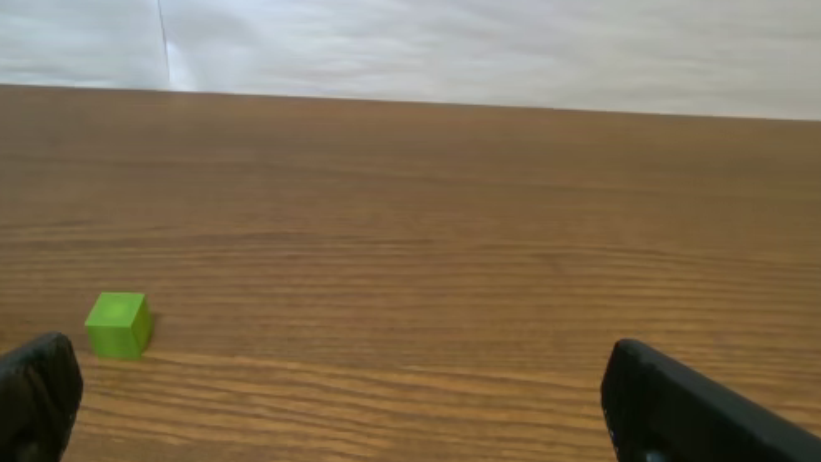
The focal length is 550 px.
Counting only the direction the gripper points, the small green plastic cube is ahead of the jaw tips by 157 mm.
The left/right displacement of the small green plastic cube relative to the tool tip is 124 mm to the left.
